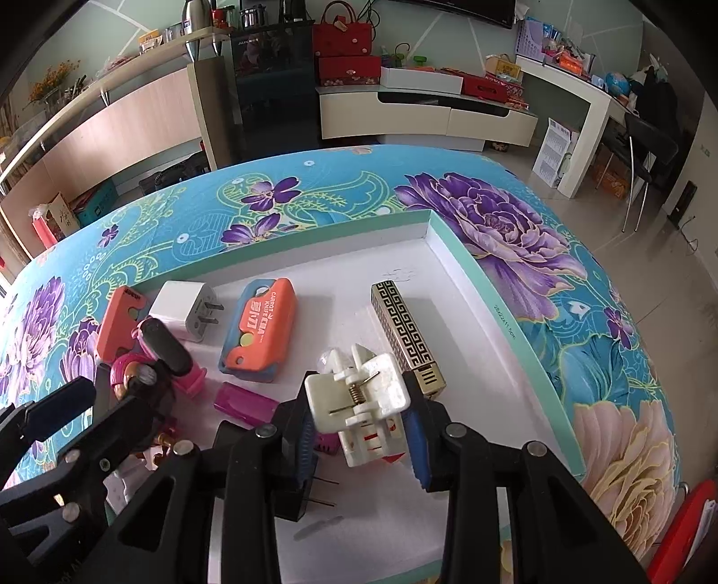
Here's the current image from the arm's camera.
Along the camera's viewing axis, the black plug seen at (286, 490) is 6.7 centimetres out.
Along the camera's viewing axis, the white spring clip seen at (359, 395) is 9.8 centimetres out.
Along the camera's viewing axis, the white plug seen at (184, 310) is 16.5 centimetres out.
Along the camera's viewing axis, the magenta lighter seen at (244, 404) is 14.5 centimetres out.
Along the camera's viewing axis, the gold patterned lighter seen at (406, 332) is 16.2 centimetres out.
Along the camera's viewing axis, the orange carrot knife seen at (260, 327) is 16.3 centimetres out.
The spot at pixel (409, 152) appears at a camera distance of 33.3 centimetres.
The distance from the camera to the spot at pixel (188, 233) comes out to 24.9 centimetres.
